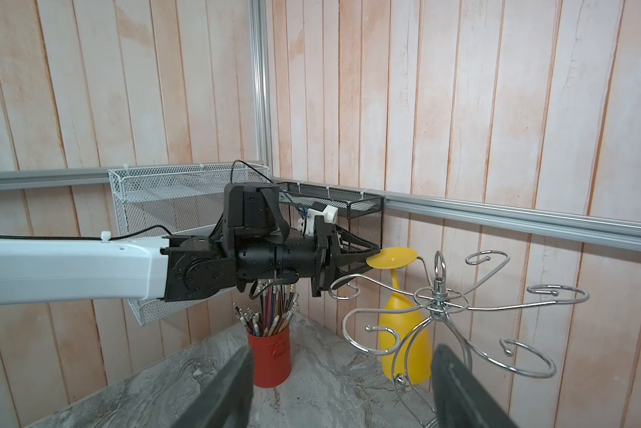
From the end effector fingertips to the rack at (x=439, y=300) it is 9 inches.
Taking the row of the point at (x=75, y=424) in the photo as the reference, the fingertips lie above it.
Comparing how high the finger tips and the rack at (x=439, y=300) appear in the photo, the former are lower.
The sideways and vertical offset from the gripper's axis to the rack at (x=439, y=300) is 4 inches to the right and 5 inches down.
